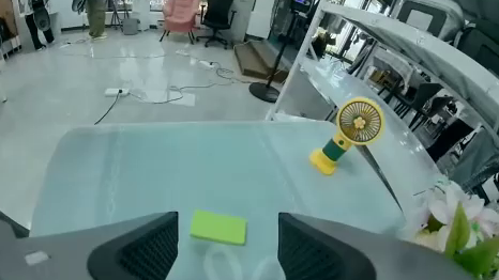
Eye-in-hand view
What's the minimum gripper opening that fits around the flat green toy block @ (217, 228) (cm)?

Probably around 3.1 cm.

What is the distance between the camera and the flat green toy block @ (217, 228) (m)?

I'd say 0.165 m.

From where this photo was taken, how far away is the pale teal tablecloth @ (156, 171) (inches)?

Around 8.3 in.

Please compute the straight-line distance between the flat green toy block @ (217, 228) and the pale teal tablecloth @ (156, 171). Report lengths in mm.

Somewhere around 113 mm.

